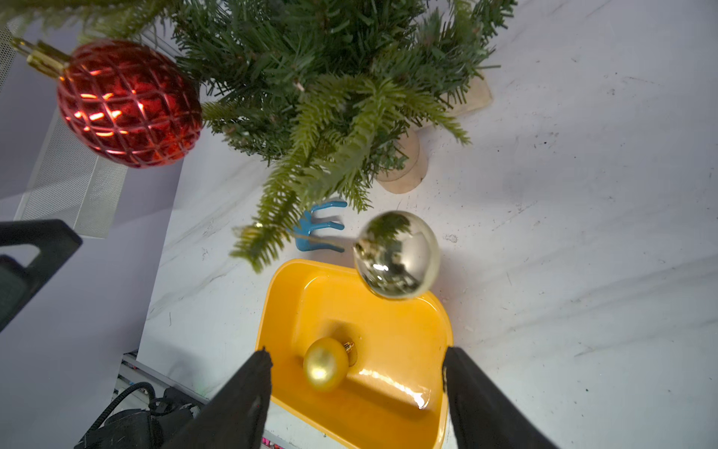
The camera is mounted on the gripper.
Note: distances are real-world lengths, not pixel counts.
Say how far point [453, 197] is from point [332, 316]. No need to be exact.
About 9 inches.
Q: distance between point [494, 236] and point [370, 104]? No need to be exact.
About 10 inches.
how far away is point [605, 19] from point [235, 216]
No need to be exact.
About 25 inches.
I'd like to know how much farther point [235, 216] is than point [370, 104] from where the camera is. No need to be exact.
About 16 inches.
